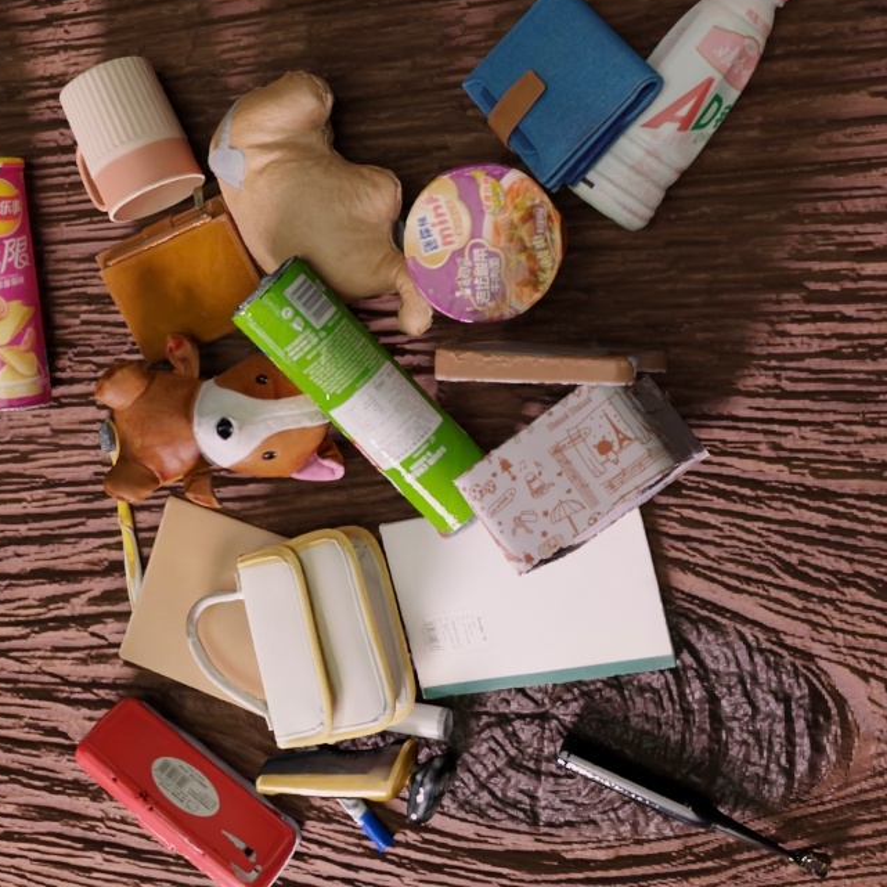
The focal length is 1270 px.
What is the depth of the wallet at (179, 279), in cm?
103.0
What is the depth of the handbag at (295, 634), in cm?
102.0
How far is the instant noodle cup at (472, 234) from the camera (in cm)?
91.3
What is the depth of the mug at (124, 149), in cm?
102.1
